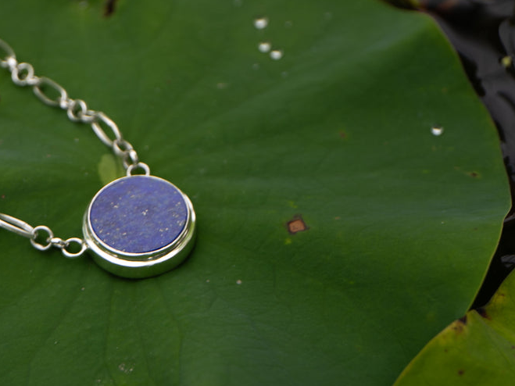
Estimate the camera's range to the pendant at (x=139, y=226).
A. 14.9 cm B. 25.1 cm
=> A.
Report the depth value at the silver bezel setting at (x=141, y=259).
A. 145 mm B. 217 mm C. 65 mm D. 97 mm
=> A.
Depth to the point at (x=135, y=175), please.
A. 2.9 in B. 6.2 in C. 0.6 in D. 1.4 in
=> B.
